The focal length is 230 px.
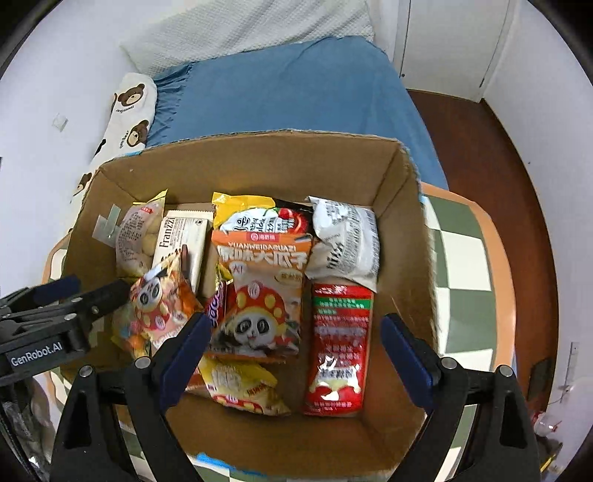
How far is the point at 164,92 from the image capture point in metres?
1.006

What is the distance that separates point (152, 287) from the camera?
18.6cm

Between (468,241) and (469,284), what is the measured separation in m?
0.065

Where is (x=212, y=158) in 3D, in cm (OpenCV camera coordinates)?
(-8.2, -9.4, 20.5)

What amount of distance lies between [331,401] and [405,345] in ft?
0.546

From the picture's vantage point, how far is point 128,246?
0.221m

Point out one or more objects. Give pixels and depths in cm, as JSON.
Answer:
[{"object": "blue bed", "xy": [297, 96], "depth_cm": 82.1}, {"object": "red packet", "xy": [341, 345], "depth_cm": 21.8}, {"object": "yellow Korean snack bag", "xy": [256, 215], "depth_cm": 24.8}, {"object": "orange sunflower-seed bag", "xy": [263, 293], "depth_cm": 18.0}, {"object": "white crumpled packet", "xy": [345, 241], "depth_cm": 20.9}]

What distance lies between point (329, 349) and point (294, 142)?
0.201 meters

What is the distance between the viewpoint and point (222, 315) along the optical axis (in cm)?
20.7

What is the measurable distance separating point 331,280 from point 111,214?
30.5 cm

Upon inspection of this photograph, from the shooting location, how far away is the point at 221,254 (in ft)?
0.582

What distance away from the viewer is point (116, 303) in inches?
7.99

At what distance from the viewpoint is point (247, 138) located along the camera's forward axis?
181mm

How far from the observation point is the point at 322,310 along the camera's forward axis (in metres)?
0.229

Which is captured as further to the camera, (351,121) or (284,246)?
(351,121)

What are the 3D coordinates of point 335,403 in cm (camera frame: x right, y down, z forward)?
(4.4, 16.1, 20.1)

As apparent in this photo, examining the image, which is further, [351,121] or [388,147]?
[351,121]
